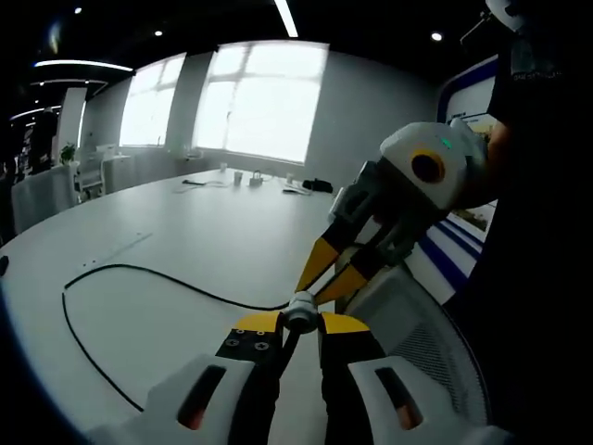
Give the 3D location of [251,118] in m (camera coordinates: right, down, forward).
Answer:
(-0.664, -1.462, 2.367)

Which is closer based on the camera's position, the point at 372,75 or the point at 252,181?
the point at 252,181

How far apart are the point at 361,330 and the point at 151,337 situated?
33.6 cm

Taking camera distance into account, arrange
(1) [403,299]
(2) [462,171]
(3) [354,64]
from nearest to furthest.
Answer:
(2) [462,171], (1) [403,299], (3) [354,64]

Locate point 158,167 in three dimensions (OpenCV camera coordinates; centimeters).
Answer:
(-237.9, -96.2, 258.9)

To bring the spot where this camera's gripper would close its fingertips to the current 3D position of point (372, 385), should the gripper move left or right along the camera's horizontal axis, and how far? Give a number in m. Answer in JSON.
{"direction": "right", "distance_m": 0.020}

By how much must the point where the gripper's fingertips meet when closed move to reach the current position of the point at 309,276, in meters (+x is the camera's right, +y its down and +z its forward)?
(0.005, -0.017, 0.035)

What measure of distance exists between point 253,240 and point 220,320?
0.346m

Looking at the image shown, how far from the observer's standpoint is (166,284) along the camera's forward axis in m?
0.342

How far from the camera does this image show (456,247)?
1.317 m

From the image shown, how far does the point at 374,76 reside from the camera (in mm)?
1817

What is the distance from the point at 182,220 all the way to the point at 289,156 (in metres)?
2.020

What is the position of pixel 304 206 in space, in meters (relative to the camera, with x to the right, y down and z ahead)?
(0.028, -0.106, 1.151)

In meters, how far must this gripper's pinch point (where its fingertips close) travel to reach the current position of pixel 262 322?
0.034

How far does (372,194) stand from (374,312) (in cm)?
24.6

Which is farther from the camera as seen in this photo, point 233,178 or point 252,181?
point 233,178

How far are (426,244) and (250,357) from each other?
226.0 centimetres

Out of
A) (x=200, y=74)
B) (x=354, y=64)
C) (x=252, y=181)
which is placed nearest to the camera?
(x=252, y=181)

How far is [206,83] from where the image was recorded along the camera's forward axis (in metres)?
2.268

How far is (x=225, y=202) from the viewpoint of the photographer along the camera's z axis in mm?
937

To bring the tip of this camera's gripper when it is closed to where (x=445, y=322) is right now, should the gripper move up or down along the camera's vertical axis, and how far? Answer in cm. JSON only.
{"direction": "down", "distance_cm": 6.8}

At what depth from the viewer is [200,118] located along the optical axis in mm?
2489

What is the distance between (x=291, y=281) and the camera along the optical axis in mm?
468

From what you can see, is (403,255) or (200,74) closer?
(403,255)

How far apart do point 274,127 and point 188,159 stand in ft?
4.106

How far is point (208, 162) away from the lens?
2619mm

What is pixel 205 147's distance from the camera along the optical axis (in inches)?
102.29
